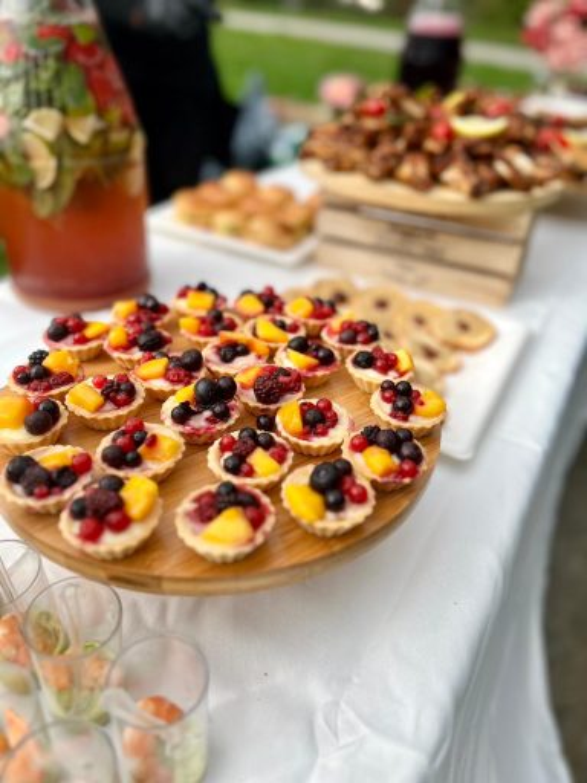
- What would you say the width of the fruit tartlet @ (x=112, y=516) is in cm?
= 5.4
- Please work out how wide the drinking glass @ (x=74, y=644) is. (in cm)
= 4.9
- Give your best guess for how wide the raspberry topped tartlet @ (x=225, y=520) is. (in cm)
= 5.3
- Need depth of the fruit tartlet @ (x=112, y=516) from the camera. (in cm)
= 53.2
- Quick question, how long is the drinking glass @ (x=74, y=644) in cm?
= 7.3
